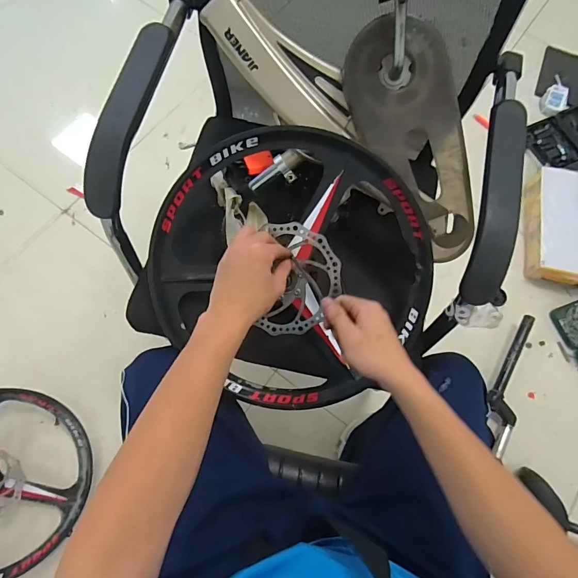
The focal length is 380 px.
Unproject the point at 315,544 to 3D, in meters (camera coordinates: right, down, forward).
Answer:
(0.033, 0.315, 0.472)

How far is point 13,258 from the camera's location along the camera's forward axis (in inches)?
44.28

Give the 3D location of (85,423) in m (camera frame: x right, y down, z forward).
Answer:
(-0.523, 0.346, 0.987)

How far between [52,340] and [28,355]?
0.074m

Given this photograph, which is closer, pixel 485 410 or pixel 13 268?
pixel 485 410

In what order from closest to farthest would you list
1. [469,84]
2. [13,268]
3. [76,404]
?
[469,84], [76,404], [13,268]

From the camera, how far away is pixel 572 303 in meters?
1.155

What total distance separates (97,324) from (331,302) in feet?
2.756

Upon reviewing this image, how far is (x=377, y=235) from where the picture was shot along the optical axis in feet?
2.193

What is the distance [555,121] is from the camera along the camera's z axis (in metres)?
1.299

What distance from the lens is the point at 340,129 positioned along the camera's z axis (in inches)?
22.34

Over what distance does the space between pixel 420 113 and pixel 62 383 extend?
1.058 meters

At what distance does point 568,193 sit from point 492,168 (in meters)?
0.888

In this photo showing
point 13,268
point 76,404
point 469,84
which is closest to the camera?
point 469,84

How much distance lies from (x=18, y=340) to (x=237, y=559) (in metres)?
0.940

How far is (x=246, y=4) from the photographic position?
540 mm

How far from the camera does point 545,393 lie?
105.5 cm

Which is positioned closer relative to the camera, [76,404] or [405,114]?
[405,114]

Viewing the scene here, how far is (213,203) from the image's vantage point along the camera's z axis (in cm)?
66.1

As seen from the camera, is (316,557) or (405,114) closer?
(316,557)

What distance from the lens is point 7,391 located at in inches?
36.05

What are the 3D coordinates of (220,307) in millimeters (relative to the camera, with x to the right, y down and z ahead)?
(-74, 20, 412)

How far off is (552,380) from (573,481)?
0.253 m
